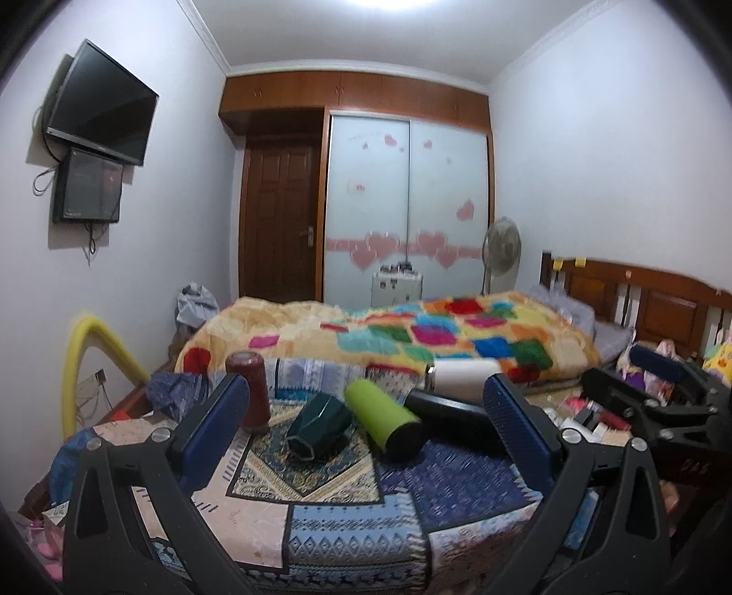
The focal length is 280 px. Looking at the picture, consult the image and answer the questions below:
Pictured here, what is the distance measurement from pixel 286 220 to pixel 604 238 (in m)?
2.773

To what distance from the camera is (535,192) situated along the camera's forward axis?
1723 mm

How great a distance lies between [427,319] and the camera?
1088 millimetres

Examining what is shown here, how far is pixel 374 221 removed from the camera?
2310 mm

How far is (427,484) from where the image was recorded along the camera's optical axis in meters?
0.287

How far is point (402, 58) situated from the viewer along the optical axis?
1.825 m

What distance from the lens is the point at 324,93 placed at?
6.594ft

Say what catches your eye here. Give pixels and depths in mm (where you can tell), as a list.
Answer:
- colourful blanket [412,334]: 965 mm
- dark red cup [255,399]
- black flask [451,424]: 367 mm
- white flask [462,375]: 463 mm
- lime green bottle [383,424]: 347 mm
- patchwork cloth [357,527]: 220 mm

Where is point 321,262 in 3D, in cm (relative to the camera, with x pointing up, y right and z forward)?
(26.7, -37.7, 229.8)

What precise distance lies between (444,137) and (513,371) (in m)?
2.199

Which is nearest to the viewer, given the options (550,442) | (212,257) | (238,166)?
(550,442)

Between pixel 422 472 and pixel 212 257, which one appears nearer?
pixel 422 472

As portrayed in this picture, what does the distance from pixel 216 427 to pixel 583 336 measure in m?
1.303

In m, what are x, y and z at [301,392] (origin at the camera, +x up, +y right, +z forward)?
(-0.238, -0.160, 0.641)

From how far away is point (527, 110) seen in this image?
1601 mm

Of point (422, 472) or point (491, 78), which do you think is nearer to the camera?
point (422, 472)

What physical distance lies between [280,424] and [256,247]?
271.2 centimetres

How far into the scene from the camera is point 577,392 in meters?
0.773
